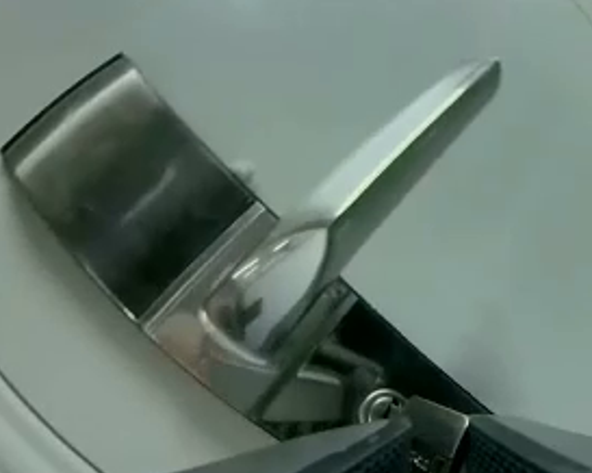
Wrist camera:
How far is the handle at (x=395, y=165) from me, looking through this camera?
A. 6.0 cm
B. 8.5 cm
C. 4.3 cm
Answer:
B. 8.5 cm
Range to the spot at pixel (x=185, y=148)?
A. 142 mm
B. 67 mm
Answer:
A. 142 mm
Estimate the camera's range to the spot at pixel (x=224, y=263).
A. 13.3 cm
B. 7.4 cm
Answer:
A. 13.3 cm
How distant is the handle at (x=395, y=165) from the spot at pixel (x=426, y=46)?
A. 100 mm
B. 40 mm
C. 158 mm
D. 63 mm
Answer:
C. 158 mm
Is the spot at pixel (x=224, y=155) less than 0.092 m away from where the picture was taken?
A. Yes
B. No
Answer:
B. No
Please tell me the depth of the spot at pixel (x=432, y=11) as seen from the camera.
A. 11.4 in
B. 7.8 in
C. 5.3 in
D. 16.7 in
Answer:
B. 7.8 in
